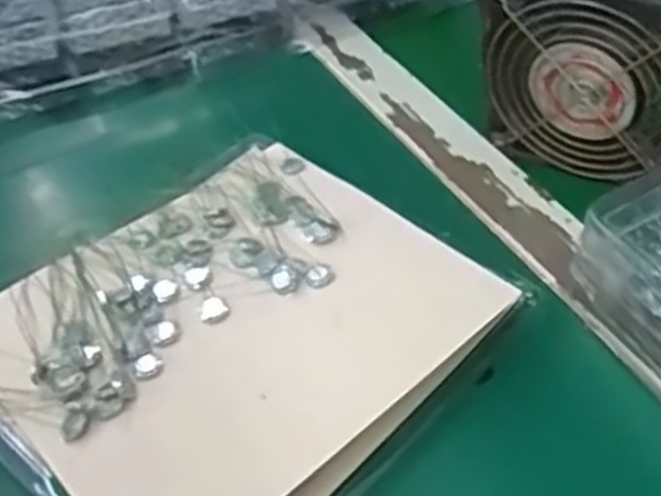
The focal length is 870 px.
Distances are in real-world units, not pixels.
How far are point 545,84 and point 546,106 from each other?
0.043 feet

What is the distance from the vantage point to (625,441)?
0.354 meters

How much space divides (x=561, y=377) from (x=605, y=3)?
188 mm

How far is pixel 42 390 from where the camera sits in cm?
40.4

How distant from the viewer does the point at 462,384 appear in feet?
1.252

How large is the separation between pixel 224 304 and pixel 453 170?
156 millimetres

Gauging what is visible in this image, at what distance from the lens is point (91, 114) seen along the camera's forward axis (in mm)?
596

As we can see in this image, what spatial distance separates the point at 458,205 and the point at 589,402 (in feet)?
0.477

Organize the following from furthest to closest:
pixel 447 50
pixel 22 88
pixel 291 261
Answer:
pixel 447 50, pixel 22 88, pixel 291 261

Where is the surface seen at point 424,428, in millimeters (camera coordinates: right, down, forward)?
(40, 76, 368)

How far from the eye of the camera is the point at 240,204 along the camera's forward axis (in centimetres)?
45.9

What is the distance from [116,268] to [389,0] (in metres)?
0.301

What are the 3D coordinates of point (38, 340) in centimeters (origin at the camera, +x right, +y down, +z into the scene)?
(-12.9, 4.1, 42.4)

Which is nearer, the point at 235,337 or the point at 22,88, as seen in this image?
the point at 235,337

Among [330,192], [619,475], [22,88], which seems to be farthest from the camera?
[22,88]

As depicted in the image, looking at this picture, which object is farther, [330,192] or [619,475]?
[330,192]

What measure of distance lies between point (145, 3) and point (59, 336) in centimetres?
29.9

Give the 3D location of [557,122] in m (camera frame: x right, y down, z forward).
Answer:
(0.125, -0.069, 0.464)

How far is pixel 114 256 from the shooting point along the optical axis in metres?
0.448

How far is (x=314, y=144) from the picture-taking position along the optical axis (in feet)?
1.866

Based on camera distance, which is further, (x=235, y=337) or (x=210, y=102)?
(x=210, y=102)

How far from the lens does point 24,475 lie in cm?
38.2

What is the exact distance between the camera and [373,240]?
0.429 meters
